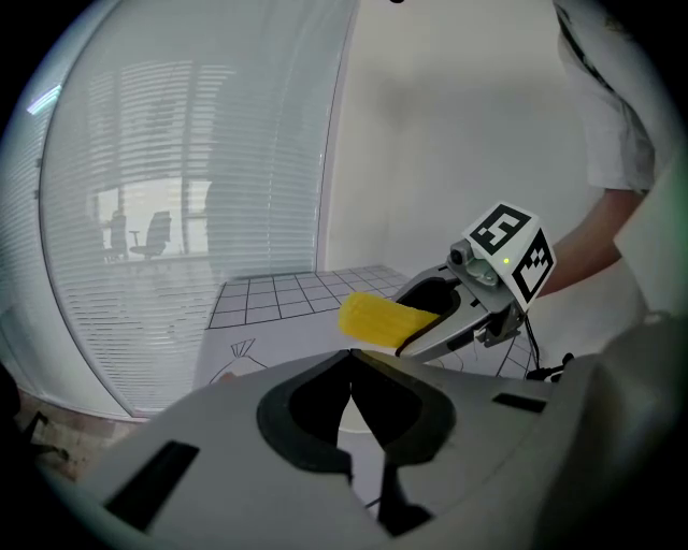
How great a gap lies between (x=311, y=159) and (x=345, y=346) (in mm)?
513

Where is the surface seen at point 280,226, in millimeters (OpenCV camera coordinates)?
(-198, -141, 457)

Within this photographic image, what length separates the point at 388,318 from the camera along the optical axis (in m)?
0.15

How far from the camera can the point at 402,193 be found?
0.56 meters

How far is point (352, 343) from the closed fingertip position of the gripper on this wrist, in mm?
159

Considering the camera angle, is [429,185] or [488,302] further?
[429,185]

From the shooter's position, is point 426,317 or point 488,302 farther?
point 426,317

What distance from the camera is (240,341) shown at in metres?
0.22

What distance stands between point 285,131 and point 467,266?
1.785 ft

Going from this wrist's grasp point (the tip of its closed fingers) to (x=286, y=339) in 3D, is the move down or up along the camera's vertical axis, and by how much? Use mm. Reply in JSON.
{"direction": "down", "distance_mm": 56}

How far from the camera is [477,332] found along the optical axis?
0.395 feet

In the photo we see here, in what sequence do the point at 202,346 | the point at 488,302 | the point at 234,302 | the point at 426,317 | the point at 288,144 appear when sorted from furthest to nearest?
1. the point at 288,144
2. the point at 234,302
3. the point at 202,346
4. the point at 426,317
5. the point at 488,302

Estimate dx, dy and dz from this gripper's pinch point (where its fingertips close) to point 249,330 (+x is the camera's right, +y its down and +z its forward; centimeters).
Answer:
(-17.5, 4.6, 13.9)

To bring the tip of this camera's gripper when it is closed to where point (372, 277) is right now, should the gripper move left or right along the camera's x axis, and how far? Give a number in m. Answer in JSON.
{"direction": "right", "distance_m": 0.082}

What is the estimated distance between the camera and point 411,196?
528 mm

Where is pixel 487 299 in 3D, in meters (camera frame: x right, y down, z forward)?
(0.126, 0.023, 0.117)

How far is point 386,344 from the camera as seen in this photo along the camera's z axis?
0.15 meters

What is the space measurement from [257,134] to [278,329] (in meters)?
0.50

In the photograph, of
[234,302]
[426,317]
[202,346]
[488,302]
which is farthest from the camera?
[234,302]

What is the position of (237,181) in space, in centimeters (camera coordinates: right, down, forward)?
(-29.3, -24.8, 35.4)

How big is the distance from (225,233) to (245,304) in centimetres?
22.3

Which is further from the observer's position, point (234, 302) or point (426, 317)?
point (234, 302)

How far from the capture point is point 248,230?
1.360 feet

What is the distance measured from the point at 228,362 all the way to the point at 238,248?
337 millimetres

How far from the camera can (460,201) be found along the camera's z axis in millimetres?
385

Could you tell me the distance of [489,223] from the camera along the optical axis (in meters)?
0.13

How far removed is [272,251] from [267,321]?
0.26 m
